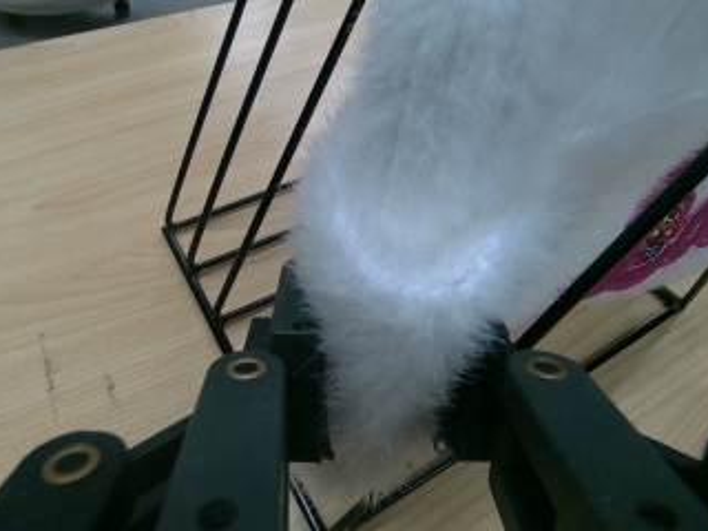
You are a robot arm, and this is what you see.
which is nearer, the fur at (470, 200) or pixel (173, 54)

The fur at (470, 200)

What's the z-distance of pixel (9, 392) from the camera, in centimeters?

17.5 centimeters

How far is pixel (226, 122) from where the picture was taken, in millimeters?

293 millimeters

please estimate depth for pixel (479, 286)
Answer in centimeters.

8.1 centimeters

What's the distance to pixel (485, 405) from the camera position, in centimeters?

8.2 centimeters

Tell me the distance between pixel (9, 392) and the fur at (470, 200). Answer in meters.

0.189 meters

